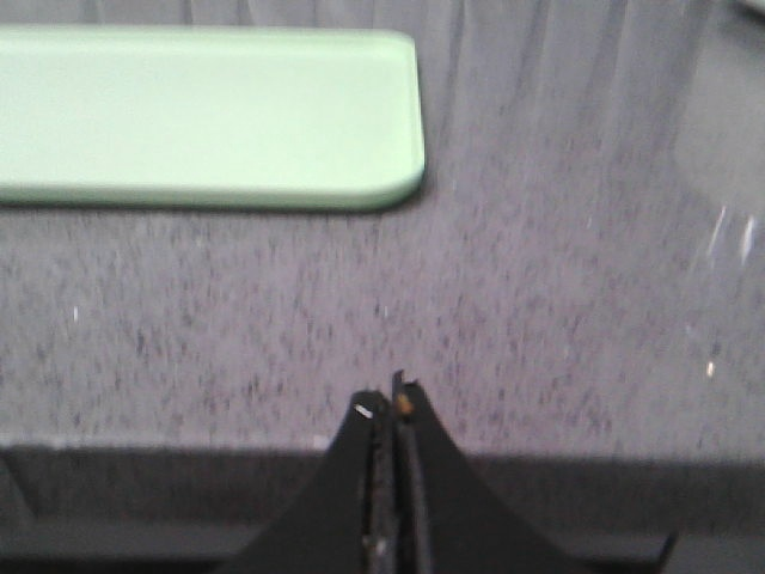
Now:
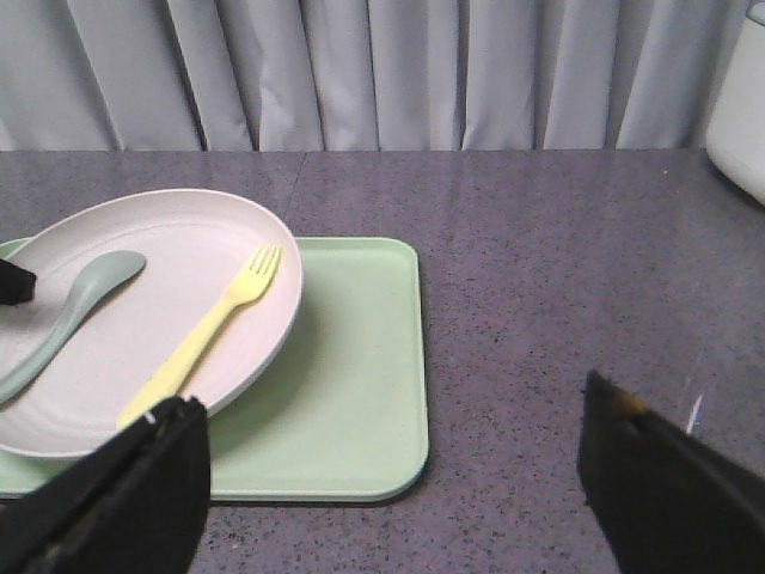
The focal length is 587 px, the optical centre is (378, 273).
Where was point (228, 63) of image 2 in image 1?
out of view
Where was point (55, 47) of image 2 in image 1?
out of view
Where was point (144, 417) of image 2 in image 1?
on the gripper
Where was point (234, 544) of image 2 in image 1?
[201, 236]
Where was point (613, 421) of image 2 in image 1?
on the gripper
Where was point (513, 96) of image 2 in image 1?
out of view
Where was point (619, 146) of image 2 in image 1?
out of view
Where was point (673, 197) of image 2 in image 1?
[691, 28]
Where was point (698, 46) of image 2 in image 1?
out of view
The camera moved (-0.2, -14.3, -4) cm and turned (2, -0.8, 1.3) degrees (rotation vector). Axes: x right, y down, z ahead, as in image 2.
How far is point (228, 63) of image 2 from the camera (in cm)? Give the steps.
Match in image 1: out of view, so can't triangulate
Depth by eye ≈ 70.5 cm
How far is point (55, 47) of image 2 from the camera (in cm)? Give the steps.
Match in image 1: out of view, so can't triangulate
Depth by eye ≈ 68.8 cm
